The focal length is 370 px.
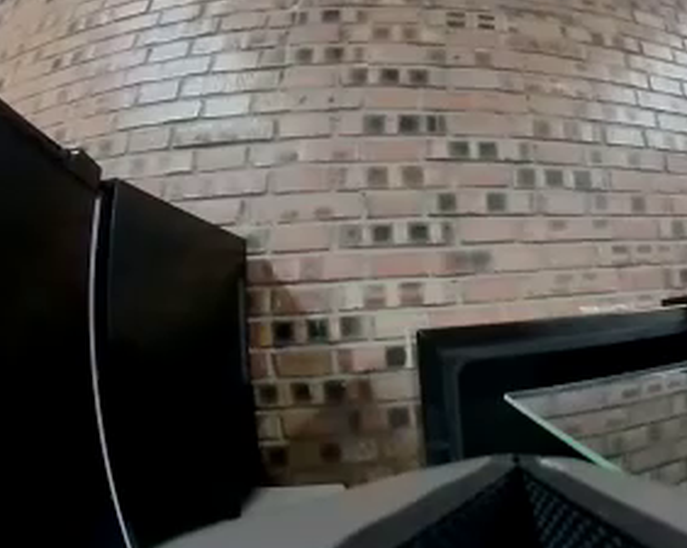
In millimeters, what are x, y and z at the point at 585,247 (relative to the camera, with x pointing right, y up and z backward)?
(489, 60, -642)

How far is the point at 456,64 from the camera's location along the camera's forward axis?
736 mm

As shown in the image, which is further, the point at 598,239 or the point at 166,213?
the point at 598,239

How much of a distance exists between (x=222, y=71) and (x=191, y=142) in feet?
0.574

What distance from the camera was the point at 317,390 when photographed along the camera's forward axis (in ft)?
2.341

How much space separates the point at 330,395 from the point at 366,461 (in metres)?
0.145

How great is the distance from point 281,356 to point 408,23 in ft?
2.534

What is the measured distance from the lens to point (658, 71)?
644mm

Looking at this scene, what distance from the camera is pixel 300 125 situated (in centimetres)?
77.7

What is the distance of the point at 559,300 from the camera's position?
2.111 ft

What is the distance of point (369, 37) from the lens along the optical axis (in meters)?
0.778

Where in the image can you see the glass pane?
[641, 378]

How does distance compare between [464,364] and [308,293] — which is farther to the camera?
[308,293]

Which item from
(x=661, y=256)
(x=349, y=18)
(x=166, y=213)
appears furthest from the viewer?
(x=349, y=18)

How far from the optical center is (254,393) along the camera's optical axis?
0.735 metres

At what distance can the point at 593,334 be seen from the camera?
301 millimetres

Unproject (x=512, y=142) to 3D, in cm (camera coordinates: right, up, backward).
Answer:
(33.8, 28.6, -69.5)

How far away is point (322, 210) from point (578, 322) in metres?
0.545
